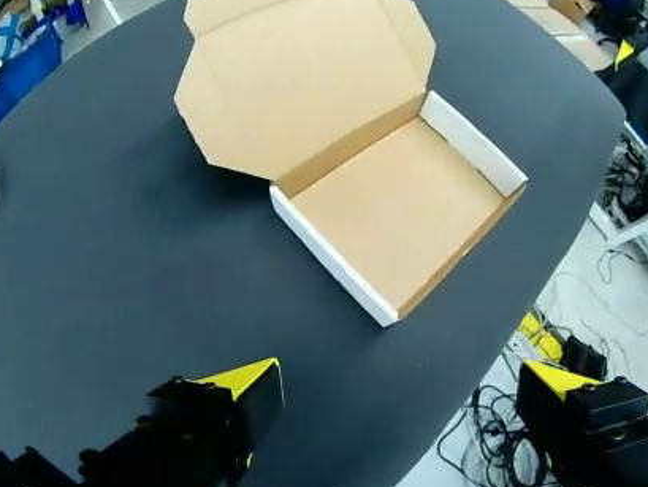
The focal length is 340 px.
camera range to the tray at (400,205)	11.9 in
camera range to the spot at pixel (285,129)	10.3 in
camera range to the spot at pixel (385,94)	11.6 in
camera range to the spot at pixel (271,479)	8.5 in
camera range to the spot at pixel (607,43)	83.8 in
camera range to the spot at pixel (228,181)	11.9 in
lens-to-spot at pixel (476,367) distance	10.0 in
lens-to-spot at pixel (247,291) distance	10.6 in
